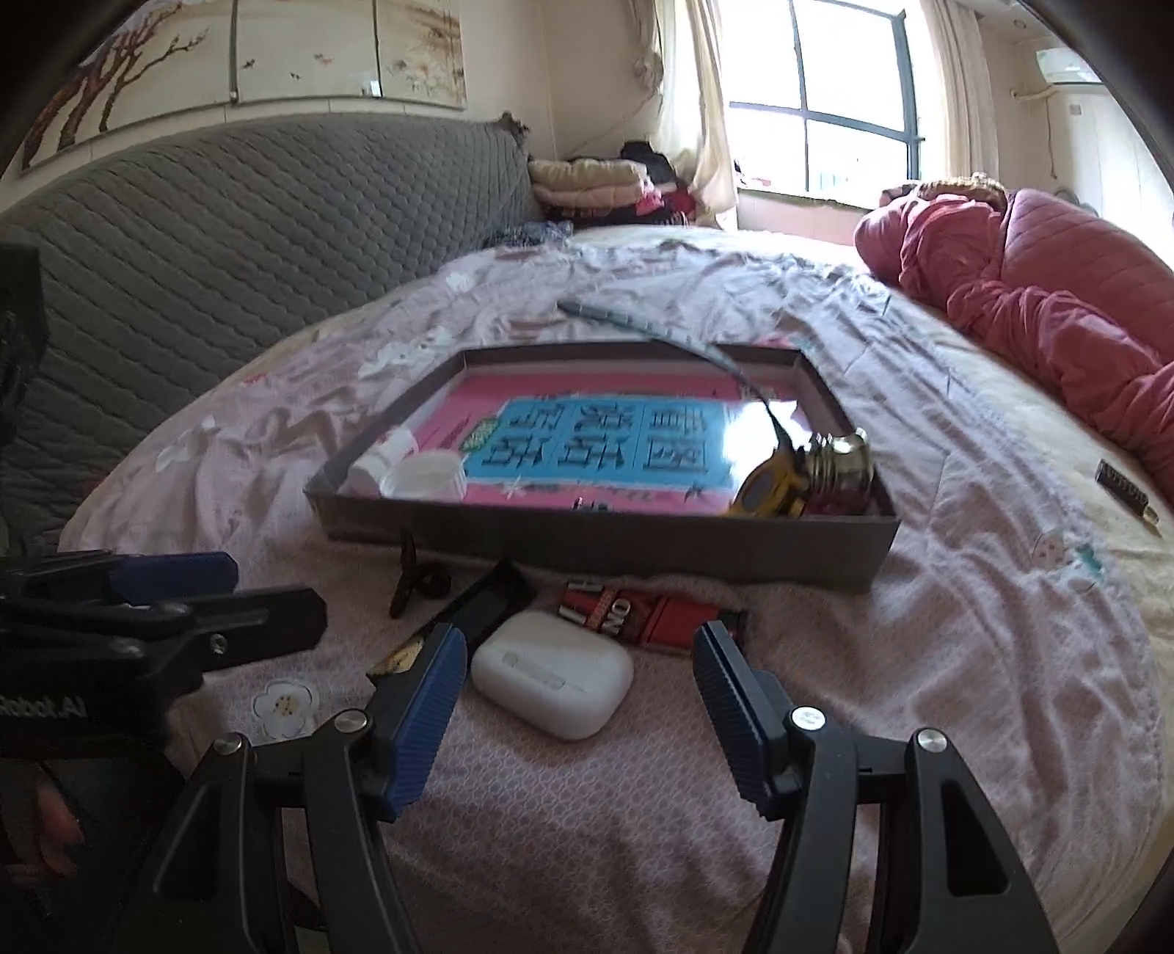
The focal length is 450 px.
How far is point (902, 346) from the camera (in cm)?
42.8
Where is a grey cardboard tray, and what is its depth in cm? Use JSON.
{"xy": [610, 540], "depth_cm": 18.8}
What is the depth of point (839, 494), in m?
0.191
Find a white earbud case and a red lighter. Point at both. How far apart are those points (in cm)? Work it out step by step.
White earbud case: at (555, 672), depth: about 14.8 cm
Red lighter: at (646, 610), depth: about 18.1 cm
Offset across the image: about 3.9 cm
Depth offset = 18.1 - 14.8 = 3.3 cm
Straight-line distance = sqrt(offset across the image^2 + depth offset^2) = sqrt(3.9^2 + 3.3^2) = 5.1 cm
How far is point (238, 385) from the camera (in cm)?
47.1
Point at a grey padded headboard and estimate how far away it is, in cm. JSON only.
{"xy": [257, 213], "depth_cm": 55.9}
